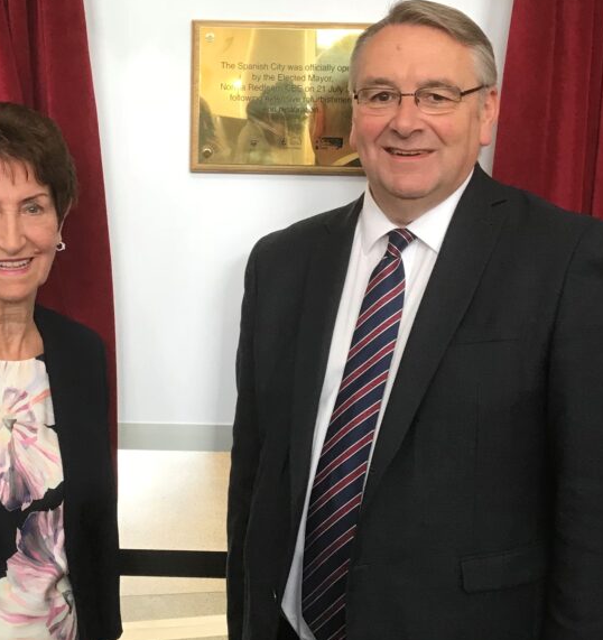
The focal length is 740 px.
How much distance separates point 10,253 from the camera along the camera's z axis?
3.72 ft

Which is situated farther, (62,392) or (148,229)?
(148,229)

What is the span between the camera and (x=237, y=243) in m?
1.71

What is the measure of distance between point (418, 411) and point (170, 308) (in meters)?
0.85

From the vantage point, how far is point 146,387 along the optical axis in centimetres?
176

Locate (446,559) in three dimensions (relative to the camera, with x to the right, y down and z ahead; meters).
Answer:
(0.20, 0.34, 1.06)

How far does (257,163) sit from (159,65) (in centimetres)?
31

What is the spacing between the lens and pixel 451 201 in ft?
3.72

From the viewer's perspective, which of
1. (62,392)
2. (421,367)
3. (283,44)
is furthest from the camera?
(283,44)

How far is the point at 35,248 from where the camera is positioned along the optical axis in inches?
46.2

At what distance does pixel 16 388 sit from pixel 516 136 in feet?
3.75

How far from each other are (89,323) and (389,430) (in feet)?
2.86

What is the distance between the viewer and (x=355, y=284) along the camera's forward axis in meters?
1.19

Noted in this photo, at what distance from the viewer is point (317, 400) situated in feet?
3.71

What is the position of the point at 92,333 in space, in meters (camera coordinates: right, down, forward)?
(-0.38, 0.02, 1.32)

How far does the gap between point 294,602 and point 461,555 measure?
31 centimetres

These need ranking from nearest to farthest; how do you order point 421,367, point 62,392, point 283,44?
1. point 421,367
2. point 62,392
3. point 283,44

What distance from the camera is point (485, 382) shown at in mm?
1027

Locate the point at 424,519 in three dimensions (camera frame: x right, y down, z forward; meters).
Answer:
(0.17, 0.28, 1.05)

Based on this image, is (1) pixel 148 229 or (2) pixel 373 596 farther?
(1) pixel 148 229

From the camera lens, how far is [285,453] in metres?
1.18

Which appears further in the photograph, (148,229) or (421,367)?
(148,229)

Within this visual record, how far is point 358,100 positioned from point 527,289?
0.41 meters
